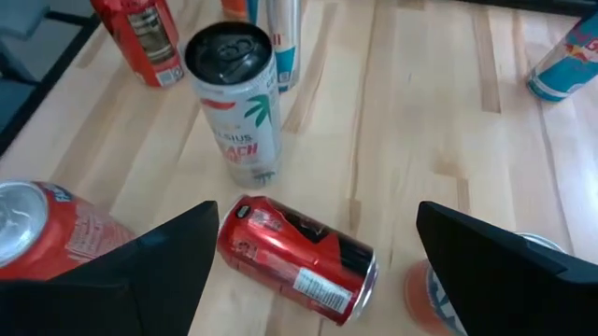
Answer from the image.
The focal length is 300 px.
(1) What would it take, sideways and vertically, for the arm to point at the upright white can seen at x=235, y=100?
Solution: Left by 50mm and up by 27mm.
(2) Moving forward 200mm along where it's aimed, does the hand stay short of the upright white can seen at x=235, y=100?
Solution: No.
